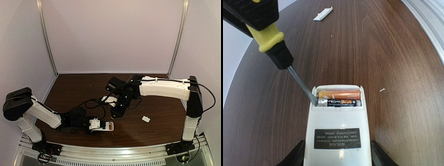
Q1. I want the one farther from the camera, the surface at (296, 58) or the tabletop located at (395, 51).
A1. the surface at (296, 58)

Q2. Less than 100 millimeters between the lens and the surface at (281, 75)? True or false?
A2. false

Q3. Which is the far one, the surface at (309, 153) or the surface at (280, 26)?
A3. the surface at (280, 26)

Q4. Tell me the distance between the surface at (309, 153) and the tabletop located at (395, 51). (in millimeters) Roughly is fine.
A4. 148 millimeters

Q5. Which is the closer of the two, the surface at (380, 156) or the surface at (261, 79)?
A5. the surface at (380, 156)

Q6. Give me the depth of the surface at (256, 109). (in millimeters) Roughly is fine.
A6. 207 millimeters

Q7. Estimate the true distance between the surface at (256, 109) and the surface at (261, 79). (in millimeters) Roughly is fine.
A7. 80 millimeters

